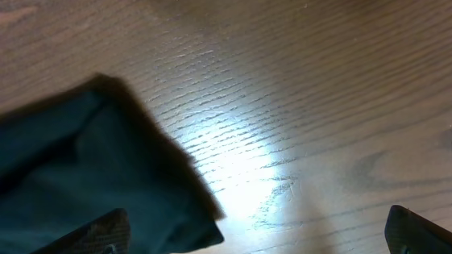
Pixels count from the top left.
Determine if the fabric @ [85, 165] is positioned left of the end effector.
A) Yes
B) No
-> A
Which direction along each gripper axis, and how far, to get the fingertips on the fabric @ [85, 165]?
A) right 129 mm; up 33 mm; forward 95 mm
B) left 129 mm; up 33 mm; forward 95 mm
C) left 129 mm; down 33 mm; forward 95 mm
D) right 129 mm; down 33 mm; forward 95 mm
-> C
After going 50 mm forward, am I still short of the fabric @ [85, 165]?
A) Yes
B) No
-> A
